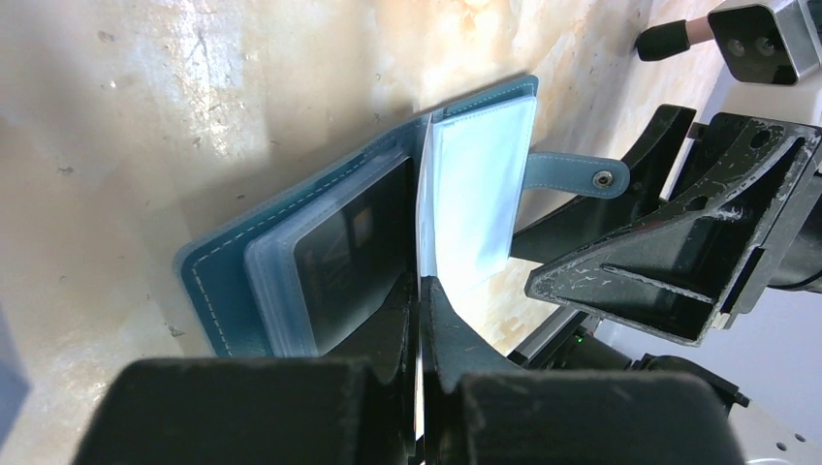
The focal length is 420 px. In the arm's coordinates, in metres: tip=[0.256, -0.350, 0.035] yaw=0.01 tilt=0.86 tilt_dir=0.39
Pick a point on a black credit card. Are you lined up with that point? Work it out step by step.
Black credit card: at (355, 251)
Spot straight below the gripper: (392, 271)
Gap right in the picture ≈ -0.018 m
Gap up in the picture ≈ 0.020 m
Picture right, in the arm's axes = (cos(yaw), sin(yaw)) = (cos(0.01), sin(0.01)) = (1.000, 0.010)
Picture up, in the arm's axes = (-sin(yaw), cos(yaw)) = (-0.010, 1.000)
Move = gap right × picture right + gap up × picture up = -0.018 × (1.000, 0.010) + 0.020 × (-0.010, 1.000) = (-0.018, 0.020) m
Target = tip + move = (0.256, -0.350) + (-0.018, 0.020) = (0.238, -0.330) m
Distance to move = √((-0.018)² + 0.020²) = 0.027 m
Lined up (within 0.02 m)? 0.027 ≥ 0.02, so no
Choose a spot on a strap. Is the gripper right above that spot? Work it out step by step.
Strap: at (591, 176)
Spot straight below the gripper: (392, 271)
Gap right in the picture ≈ 0.101 m
Gap up in the picture ≈ 0.014 m
Picture right, in the arm's axes = (cos(yaw), sin(yaw)) = (cos(0.01), sin(0.01)) = (1.000, 0.010)
Picture up, in the arm's axes = (-sin(yaw), cos(yaw)) = (-0.010, 1.000)
Move = gap right × picture right + gap up × picture up = 0.101 × (1.000, 0.010) + 0.014 × (-0.010, 1.000) = (0.101, 0.015) m
Target = tip + move = (0.256, -0.350) + (0.101, 0.015) = (0.357, -0.335) m
Distance to move = √(0.101² + 0.015²) = 0.102 m
Lined up (within 0.02 m)? 0.102 ≥ 0.02, so no
